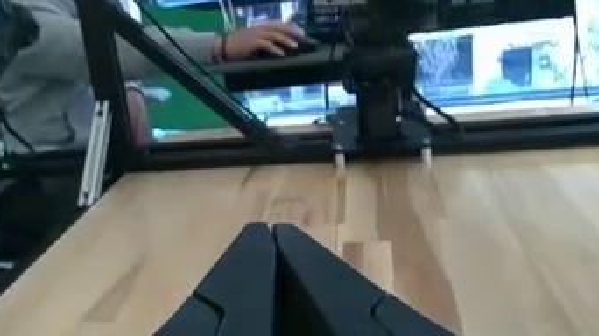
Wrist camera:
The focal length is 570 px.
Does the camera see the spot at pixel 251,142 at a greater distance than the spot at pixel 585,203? Yes
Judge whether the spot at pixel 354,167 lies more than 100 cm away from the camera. No
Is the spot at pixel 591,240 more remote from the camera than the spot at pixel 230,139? No
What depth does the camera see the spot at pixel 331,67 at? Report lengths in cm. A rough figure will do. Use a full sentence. The spot at pixel 331,67 sits 116 cm from the camera.
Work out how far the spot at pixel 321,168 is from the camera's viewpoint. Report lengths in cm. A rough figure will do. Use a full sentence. The scene depth at the spot at pixel 321,168 is 75 cm.
